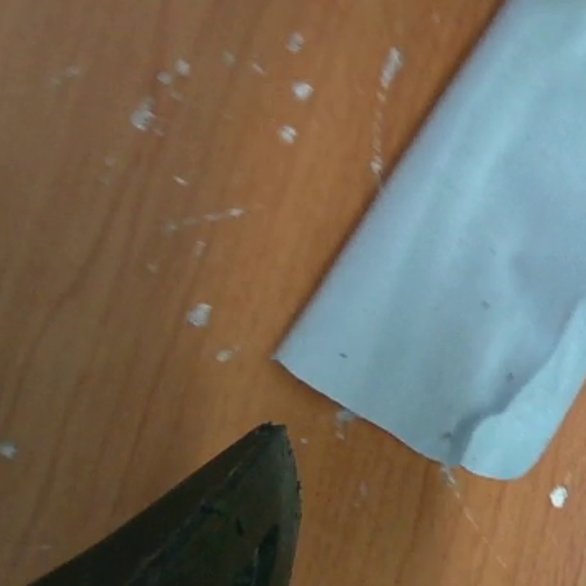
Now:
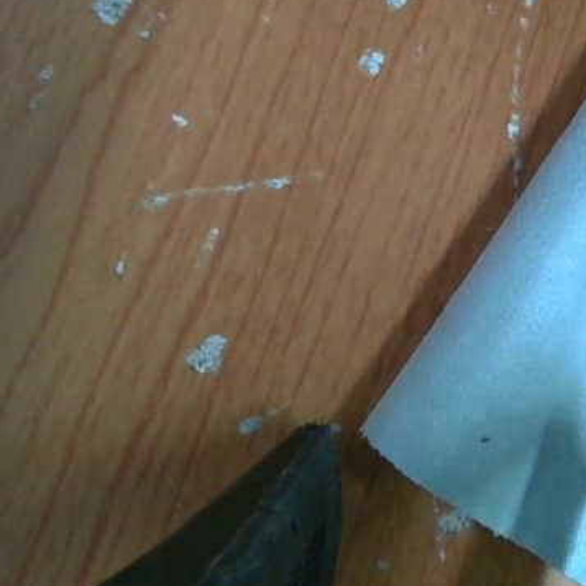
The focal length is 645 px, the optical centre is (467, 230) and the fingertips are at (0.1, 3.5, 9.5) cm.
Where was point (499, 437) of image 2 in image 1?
[352, 354]
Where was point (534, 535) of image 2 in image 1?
[377, 415]
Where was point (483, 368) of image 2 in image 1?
[345, 312]
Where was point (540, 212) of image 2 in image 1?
[382, 215]
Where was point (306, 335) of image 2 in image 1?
[254, 302]
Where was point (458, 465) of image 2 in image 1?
[330, 371]
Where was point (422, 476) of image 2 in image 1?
[307, 377]
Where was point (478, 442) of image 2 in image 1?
[339, 357]
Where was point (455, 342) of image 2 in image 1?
[329, 297]
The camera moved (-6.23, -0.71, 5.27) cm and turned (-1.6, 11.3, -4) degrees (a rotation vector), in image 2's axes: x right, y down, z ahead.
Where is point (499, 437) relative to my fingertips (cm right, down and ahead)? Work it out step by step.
Match in image 1: (352, 354)
Lens distortion: small
Without the rotation = (352, 354) rotated by (1.6, -11.3, 4) degrees = (207, 329)
Disparity in x = 207 − 499 = -292 px
Pixels from centre = 207 − 467 = -260 px
Depth = (focal length × move right − pixels from centre × move ahead) ÷ disparity = (645 × (-6.23) − (-260) × 5.27) ÷ (-292) = (-4018.35 − (-1370.2)) ÷ (-292) = -2648.15 ÷ (-292) = 9.1 cm
Right of the camera = (x − centre x) × depth ÷ focal length = (499 − 467) × 9.1 ÷ 645 = 0.5 cm
Down from the camera = (y − centre y) × depth ÷ focal length = (437 − 230) × 9.1 ÷ 645 = 2.9 cm
From the fingertips = (right, down, depth) − fingertips = (0.5, 2.9, 9.1) − (0.1, 3.5, 9.5) = (0.4, -0.6, -0.4) cm
Between the fingers? yes
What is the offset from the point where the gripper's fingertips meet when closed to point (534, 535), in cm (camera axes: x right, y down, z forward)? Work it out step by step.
Match in image 1: (377, 415)
Lens distortion: small
Without the rotation = (377, 415) rotated by (1.6, -11.3, 4) degrees = (230, 393)
Disparity in x = 230 − 534 = -304 px
Pixels from centre = 230 − 467 = -237 px
Depth = (focal length × move right − pixels from centre × move ahead) ÷ disparity = (645 × (-6.23) − (-237) × 5.27) ÷ (-304) = (-4018.35 − (-1248.99)) ÷ (-304) = -2769.36 ÷ (-304) = 9.1 cm
Right of the camera = (x − centre x) × depth ÷ focal length = (534 − 467) × 9.1 ÷ 645 = 0.9 cm
Down from the camera = (y − centre y) × depth ÷ focal length = (535 − 230) × 9.1 ÷ 645 = 4.3 cm
From the fingertips = (right, down, depth) − fingertips = (0.9, 4.3, 9.1) − (0.1, 3.5, 9.5) = (0.8, 0.8, -0.4) cm
Between the fingers? yes
